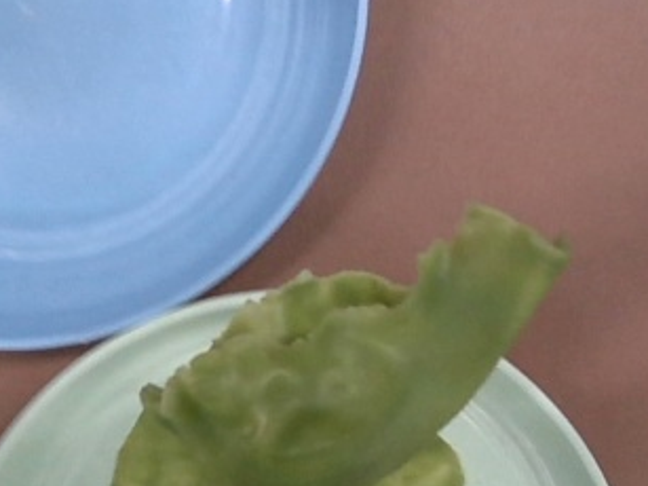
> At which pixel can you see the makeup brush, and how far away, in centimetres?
There isn't a makeup brush in this view.
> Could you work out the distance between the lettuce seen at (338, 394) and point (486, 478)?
The lettuce seen at (338, 394) and point (486, 478) are 11.3 centimetres apart.
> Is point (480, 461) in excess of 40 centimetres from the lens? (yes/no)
no
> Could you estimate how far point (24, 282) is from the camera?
From where the picture was taken, point (24, 282) is about 23.4 centimetres away.
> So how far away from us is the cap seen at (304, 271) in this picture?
I'd need a view that shows the cap, and this one doesn't.
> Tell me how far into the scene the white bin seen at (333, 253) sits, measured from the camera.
I don't see the white bin anywhere in the frame.
